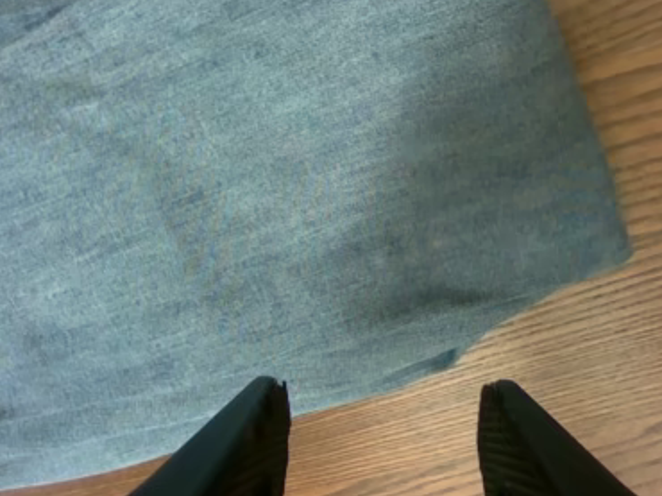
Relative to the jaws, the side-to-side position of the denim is seven centimetres left.
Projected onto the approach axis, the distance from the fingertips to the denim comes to sixteen centimetres.
